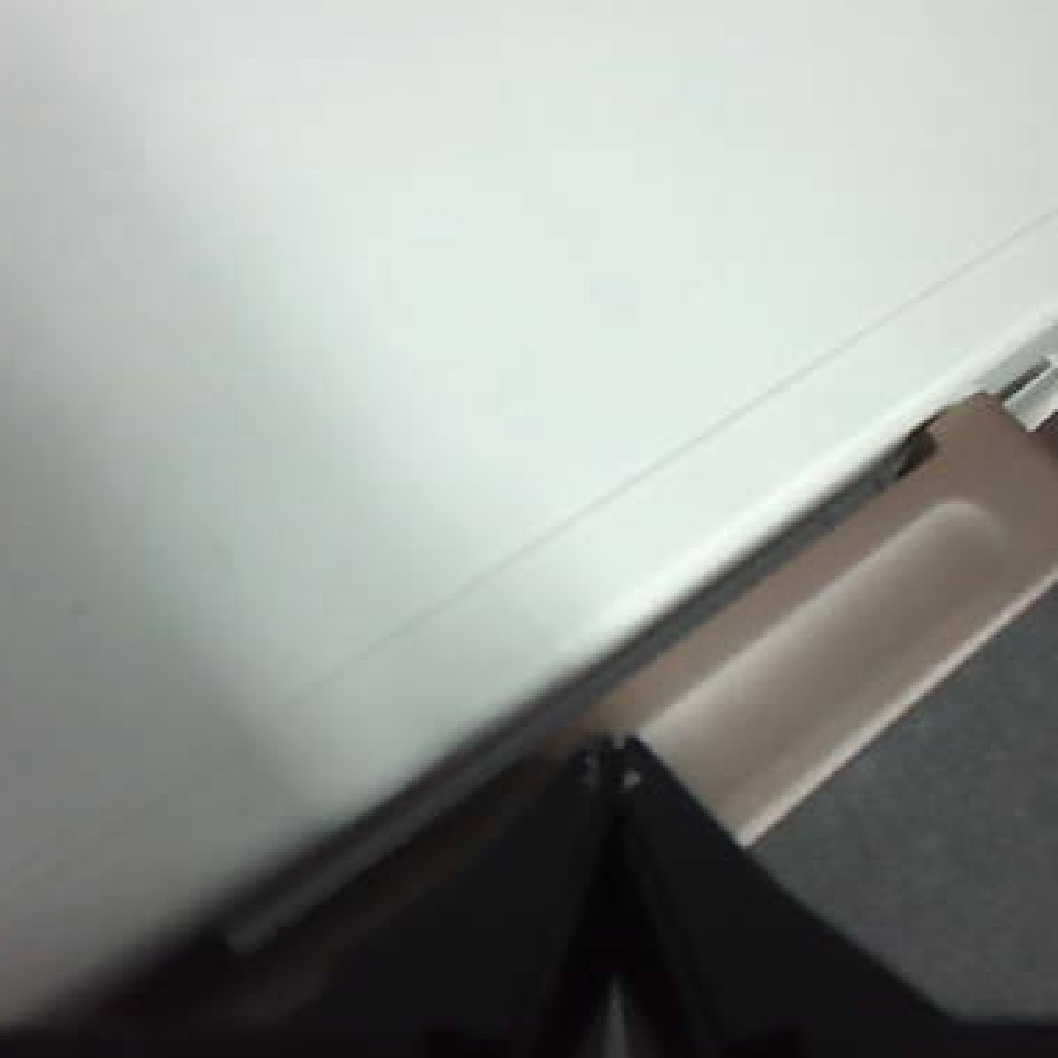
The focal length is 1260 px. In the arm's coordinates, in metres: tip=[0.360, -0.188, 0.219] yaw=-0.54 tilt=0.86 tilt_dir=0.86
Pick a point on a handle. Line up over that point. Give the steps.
Handle: pixel (900, 611)
Spot straight below the gripper: (614, 840)
Offset right in the picture ≈ 0.037 m
Offset up in the picture ≈ 0.032 m
Picture right, in the arm's axes = (cos(yaw), sin(yaw)) = (cos(-0.54), sin(-0.54)) = (0.858, -0.514)
Picture up, in the arm's axes = (-sin(yaw), cos(yaw)) = (0.514, 0.858)
Move = offset right · picture right + offset up · picture up = 0.037 · (0.858, -0.514) + 0.032 · (0.514, 0.858) = (0.048, 0.008) m
Goal = tip + move = (0.360, -0.188) + (0.048, 0.008) = (0.408, -0.180) m
Length of the move = √(0.048² + 0.008²) = 0.049 m
Lined up before moving (within 0.02 m)? 0.049 ≥ 0.02, so no
